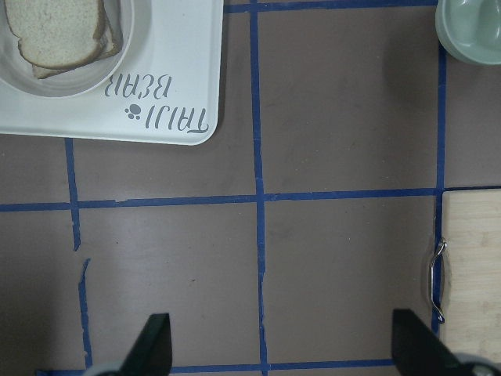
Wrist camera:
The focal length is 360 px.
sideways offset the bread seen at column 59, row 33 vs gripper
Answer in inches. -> About 9.2 in to the left.
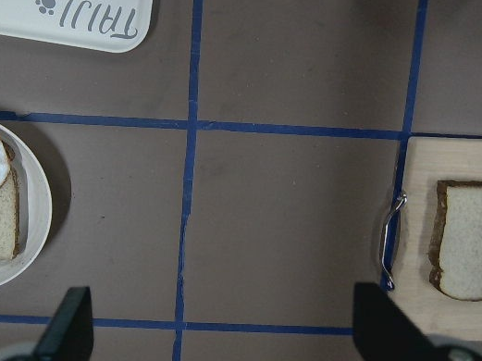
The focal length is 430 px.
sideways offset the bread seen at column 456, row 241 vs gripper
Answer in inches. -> About 11.1 in to the right.
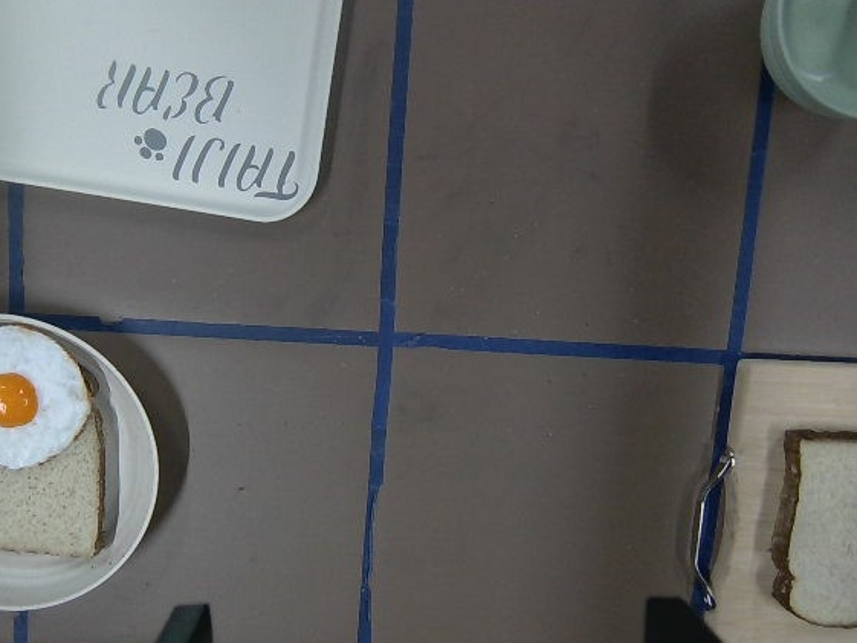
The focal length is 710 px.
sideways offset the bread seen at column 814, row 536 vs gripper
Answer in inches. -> About 11.3 in to the right.
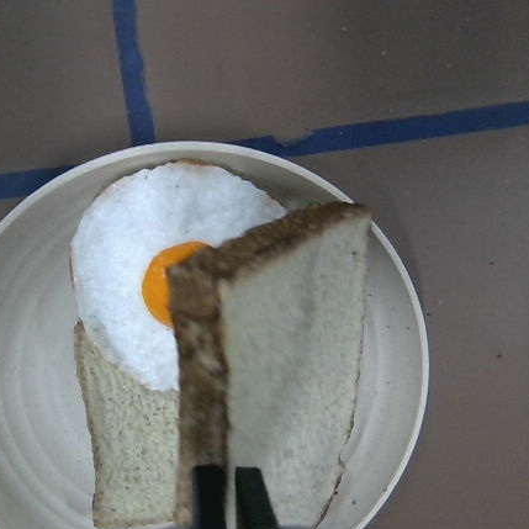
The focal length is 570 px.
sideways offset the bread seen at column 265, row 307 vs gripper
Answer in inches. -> About 0.4 in to the right.
